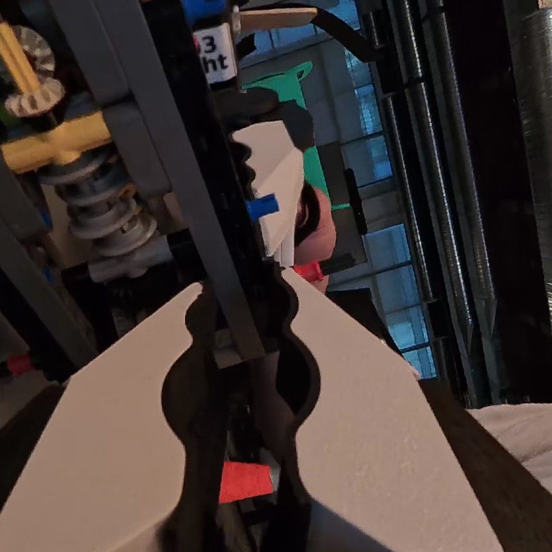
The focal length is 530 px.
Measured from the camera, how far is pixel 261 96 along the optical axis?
0.28 meters

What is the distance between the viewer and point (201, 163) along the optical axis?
126mm

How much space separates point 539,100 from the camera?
3.63 meters

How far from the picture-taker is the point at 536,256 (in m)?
4.80

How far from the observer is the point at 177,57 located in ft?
0.37
